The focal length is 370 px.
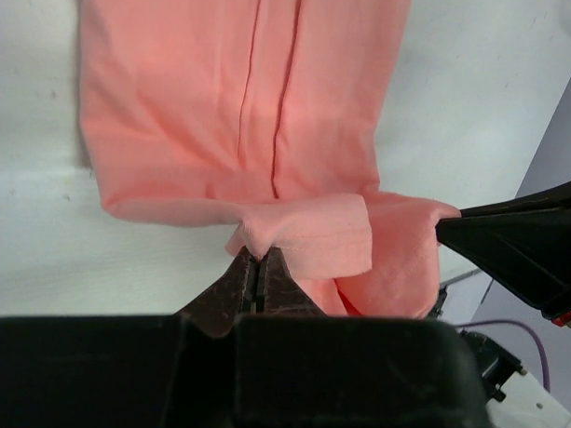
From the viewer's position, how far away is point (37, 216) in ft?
0.641

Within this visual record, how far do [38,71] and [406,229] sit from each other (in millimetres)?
216

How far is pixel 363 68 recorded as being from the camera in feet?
0.936

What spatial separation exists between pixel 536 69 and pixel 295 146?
1.291 feet

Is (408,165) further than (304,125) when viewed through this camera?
Yes

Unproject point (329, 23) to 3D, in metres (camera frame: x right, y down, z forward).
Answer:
(0.030, -0.130, 0.249)

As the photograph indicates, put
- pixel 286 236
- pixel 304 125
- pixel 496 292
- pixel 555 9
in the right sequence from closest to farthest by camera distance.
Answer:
pixel 286 236 → pixel 304 125 → pixel 555 9 → pixel 496 292

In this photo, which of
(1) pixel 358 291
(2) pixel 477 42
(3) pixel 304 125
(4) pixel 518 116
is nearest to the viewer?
(1) pixel 358 291

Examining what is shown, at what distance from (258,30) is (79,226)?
16.0 centimetres

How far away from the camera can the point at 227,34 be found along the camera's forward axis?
212 millimetres

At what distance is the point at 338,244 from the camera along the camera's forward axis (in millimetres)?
183

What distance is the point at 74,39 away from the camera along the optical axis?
0.564 feet

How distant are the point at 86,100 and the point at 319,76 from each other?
6.15 inches

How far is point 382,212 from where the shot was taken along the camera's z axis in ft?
0.804

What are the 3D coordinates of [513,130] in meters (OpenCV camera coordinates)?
(0.316, -0.115, 0.509)

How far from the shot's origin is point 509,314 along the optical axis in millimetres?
720

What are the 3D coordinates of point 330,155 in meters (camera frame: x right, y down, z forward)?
(0.036, -0.047, 0.297)

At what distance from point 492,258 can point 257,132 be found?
0.568 ft

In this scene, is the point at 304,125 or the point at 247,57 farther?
the point at 304,125

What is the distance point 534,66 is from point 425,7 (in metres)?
0.254

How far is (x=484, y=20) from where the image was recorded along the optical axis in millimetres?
362

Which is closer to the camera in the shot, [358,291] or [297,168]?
[358,291]

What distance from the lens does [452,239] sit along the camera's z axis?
0.236m
